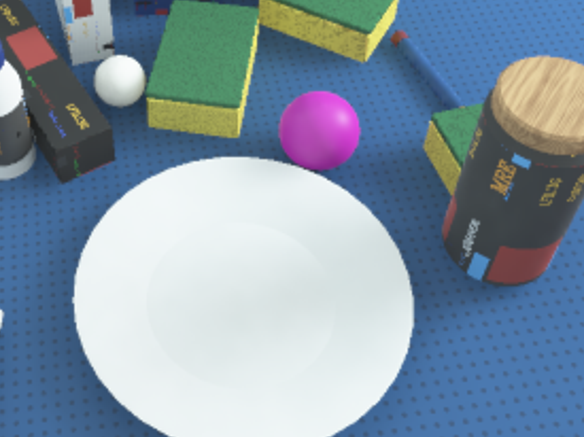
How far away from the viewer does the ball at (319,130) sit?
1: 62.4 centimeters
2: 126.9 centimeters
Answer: 1
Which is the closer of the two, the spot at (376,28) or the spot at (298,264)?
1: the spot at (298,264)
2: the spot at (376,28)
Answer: 1
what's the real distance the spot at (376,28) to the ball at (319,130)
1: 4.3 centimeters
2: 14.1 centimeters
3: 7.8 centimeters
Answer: 2
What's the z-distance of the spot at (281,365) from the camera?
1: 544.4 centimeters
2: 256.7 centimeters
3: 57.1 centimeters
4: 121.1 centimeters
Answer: 3
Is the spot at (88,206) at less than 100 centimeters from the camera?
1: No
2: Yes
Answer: 2
